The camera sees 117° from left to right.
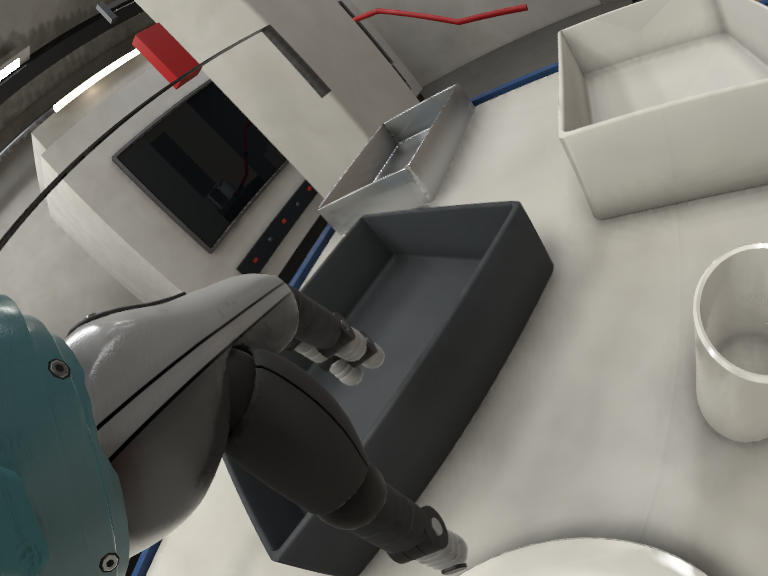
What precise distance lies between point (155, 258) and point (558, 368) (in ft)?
9.950

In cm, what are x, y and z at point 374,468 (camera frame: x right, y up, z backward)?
(-0.3, -5.2, -10.0)

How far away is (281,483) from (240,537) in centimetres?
42.2

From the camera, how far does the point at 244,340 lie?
0.294 feet

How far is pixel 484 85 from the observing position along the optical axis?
155.99 inches

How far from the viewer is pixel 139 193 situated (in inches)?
99.56

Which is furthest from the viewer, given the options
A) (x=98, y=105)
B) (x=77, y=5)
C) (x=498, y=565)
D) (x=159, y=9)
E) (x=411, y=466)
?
(x=77, y=5)

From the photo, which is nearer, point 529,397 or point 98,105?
point 529,397

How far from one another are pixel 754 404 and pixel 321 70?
6.474ft

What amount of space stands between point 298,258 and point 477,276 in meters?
3.491

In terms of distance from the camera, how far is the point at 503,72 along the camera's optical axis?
153.37 inches

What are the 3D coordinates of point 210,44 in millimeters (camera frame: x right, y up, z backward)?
(-946, 1327, -1605)

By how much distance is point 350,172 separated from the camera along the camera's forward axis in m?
0.850

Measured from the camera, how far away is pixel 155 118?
264.3 centimetres

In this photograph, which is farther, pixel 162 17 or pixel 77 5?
pixel 77 5

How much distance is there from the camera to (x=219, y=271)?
2986 millimetres

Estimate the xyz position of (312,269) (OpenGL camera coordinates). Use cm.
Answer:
(-15.1, 3.9, -78.6)

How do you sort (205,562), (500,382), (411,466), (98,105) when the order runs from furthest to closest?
1. (98,105)
2. (205,562)
3. (500,382)
4. (411,466)

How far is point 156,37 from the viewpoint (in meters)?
1.056

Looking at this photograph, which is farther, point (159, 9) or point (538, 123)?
point (159, 9)

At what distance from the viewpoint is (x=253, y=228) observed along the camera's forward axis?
3.272m

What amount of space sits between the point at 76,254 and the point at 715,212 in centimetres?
566.4

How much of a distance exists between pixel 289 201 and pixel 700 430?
3.684 metres
